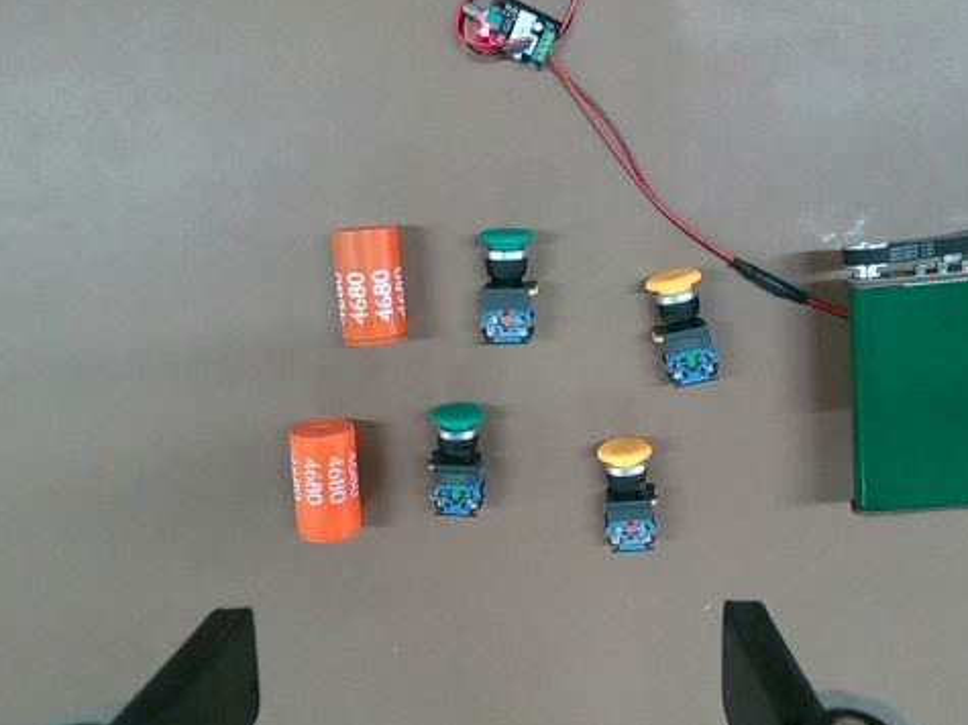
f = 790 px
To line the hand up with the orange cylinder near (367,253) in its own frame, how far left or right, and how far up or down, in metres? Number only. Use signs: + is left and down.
(+0.110, -0.077)
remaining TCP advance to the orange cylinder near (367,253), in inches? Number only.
14.9
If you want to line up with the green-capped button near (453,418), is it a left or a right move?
left
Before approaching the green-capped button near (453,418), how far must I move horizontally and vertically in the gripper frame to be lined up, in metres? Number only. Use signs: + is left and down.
(+0.055, +0.039)
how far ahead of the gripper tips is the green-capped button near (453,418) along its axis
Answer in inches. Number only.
15.5
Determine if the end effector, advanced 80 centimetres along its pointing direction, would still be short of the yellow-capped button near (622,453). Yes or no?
No.
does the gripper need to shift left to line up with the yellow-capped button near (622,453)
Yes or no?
No.
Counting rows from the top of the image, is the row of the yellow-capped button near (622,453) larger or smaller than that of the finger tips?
Smaller.
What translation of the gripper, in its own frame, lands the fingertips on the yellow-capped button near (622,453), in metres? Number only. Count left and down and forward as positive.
(-0.065, +0.063, +0.391)
